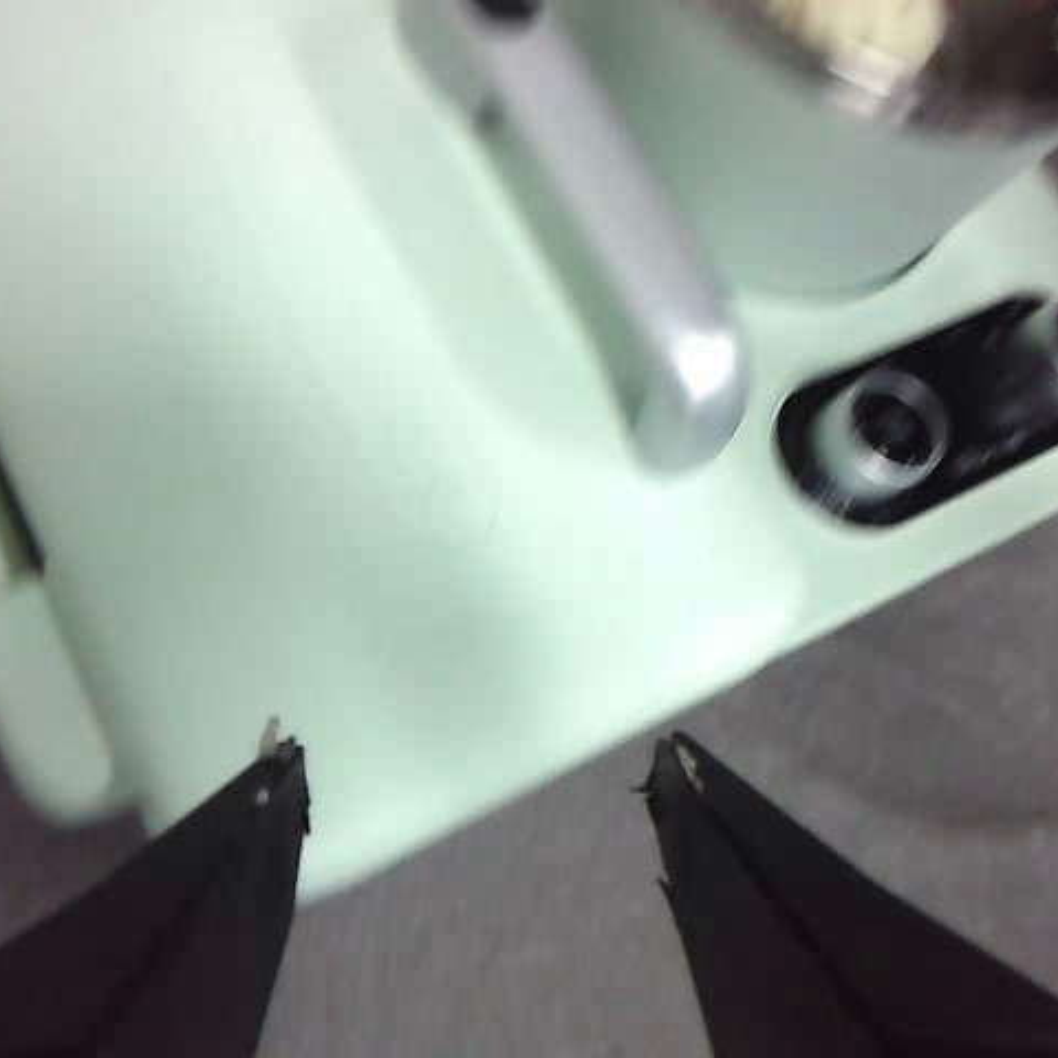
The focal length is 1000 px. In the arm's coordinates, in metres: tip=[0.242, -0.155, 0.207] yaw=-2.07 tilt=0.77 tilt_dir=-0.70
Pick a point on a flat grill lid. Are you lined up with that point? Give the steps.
Flat grill lid: pixel (311, 444)
Where the gripper would land if lowered straight down: (406, 845)
Gap right in the image ~ -0.025 m
Gap up in the image ~ 0.088 m
Image right, in the arm's axes = (cos(yaw), sin(yaw)) = (cos(-2.07), sin(-2.07)) = (-0.479, -0.878)
Image up, in the arm's axes = (-sin(yaw), cos(yaw)) = (0.878, -0.479)
Move = gap right * image right + gap up * image up = -0.025 * (-0.479, -0.878) + 0.088 * (0.878, -0.479) = (0.089, -0.020) m
Target = tip + move = (0.242, -0.155) + (0.089, -0.020) = (0.331, -0.175) m
Distance to move = sqrt(0.089**2 + (-0.020)**2) = 0.091 m
Lined up (within 0.02 m)? 0.091 >= 0.02, so no
